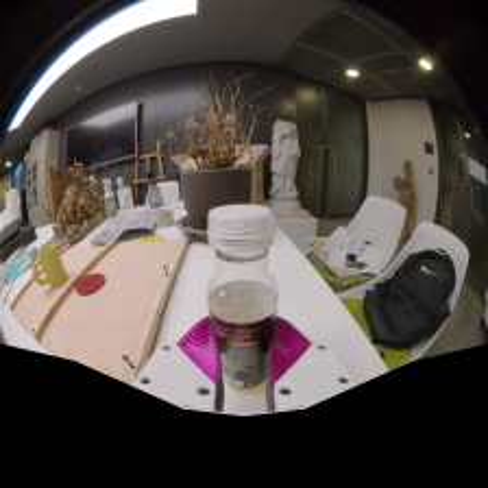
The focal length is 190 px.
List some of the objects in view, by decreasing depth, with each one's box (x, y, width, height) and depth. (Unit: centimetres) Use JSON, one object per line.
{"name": "wooden easel", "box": [133, 139, 33, 66], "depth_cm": 217.0}
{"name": "white statue", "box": [268, 120, 41, 98], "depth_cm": 206.2}
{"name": "white statue", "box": [115, 176, 18, 33], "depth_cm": 202.4}
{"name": "white chair", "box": [346, 196, 59, 74], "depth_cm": 99.4}
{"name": "red round coaster", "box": [76, 274, 31, 22], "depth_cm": 32.2}

